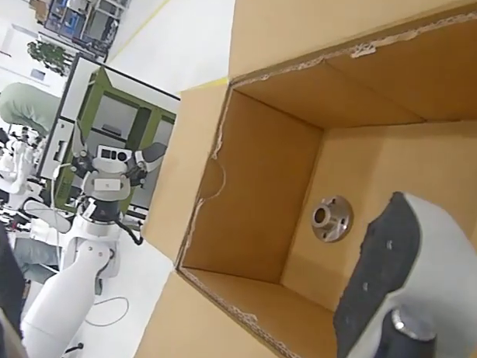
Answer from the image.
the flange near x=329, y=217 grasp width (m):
0.049
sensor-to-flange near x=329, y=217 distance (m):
0.422
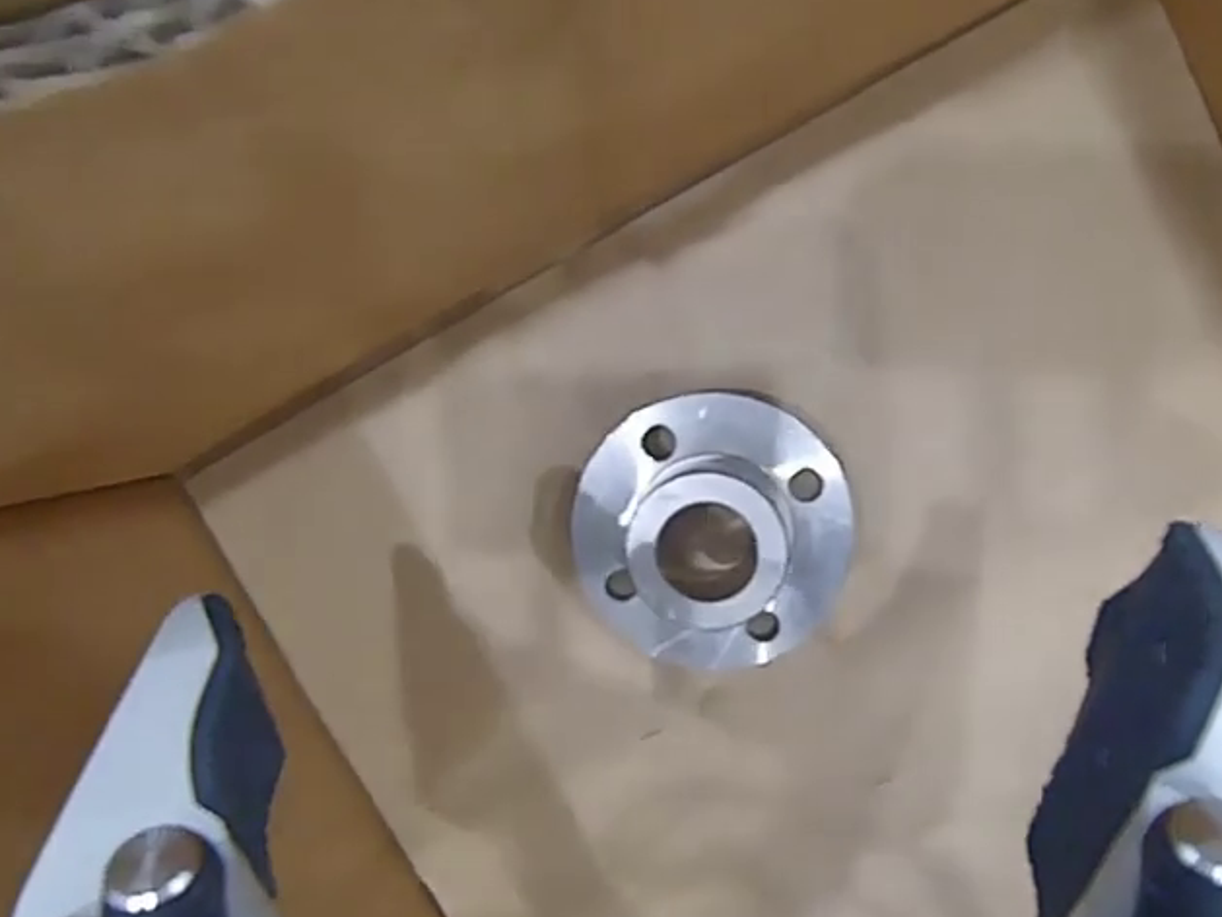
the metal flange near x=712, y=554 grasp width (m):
0.055
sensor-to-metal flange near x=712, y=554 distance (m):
0.184
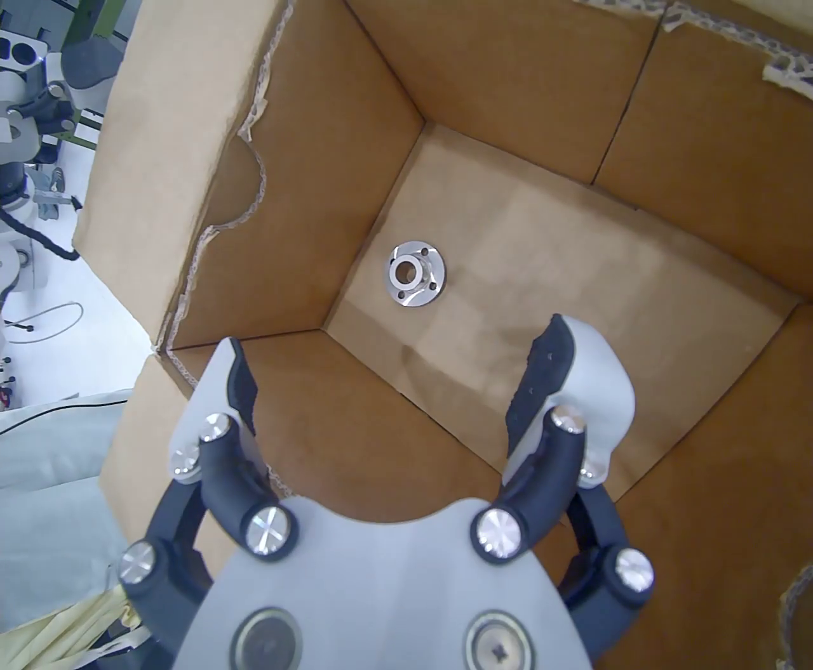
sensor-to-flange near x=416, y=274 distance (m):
0.244
